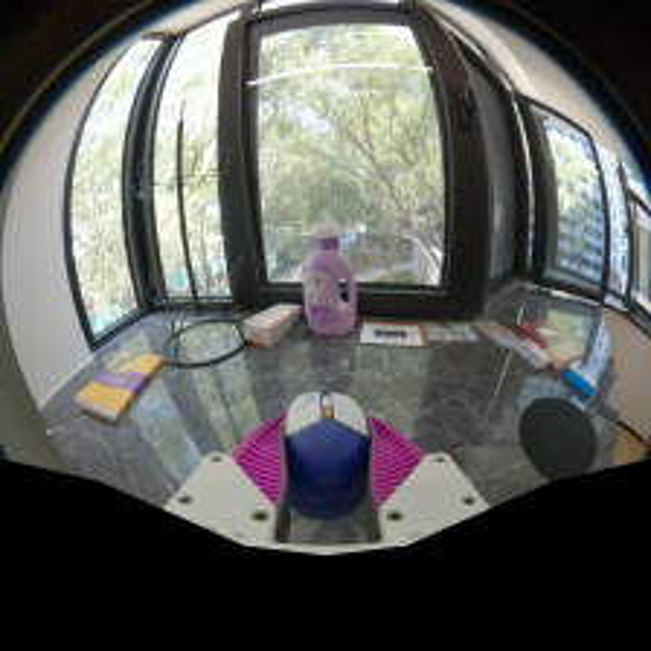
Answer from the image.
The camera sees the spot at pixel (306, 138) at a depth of 56 cm.
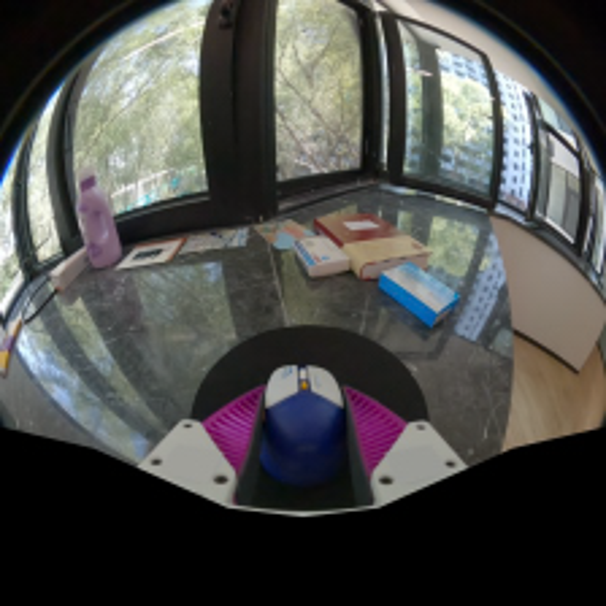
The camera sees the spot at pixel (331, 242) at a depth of 42 cm.
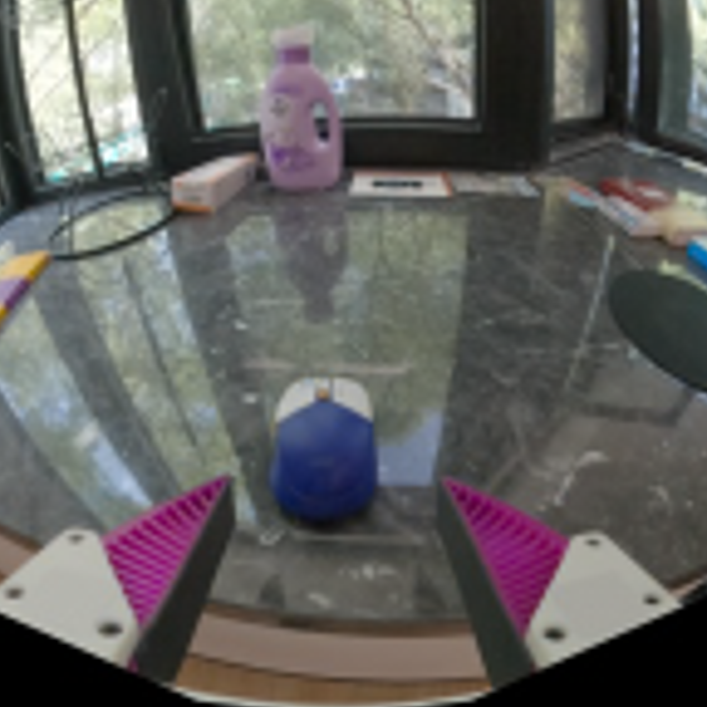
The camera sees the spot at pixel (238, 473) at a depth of 27 cm.
